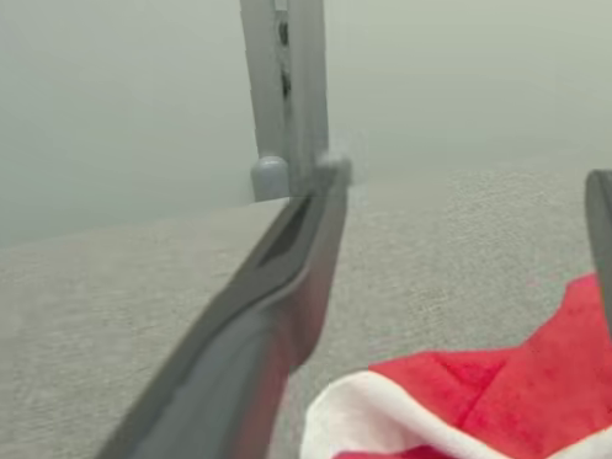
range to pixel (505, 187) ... 38 cm.
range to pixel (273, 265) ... 9 cm.
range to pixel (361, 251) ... 33 cm.
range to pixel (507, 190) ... 37 cm.
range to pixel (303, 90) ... 65 cm.
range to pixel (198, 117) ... 65 cm.
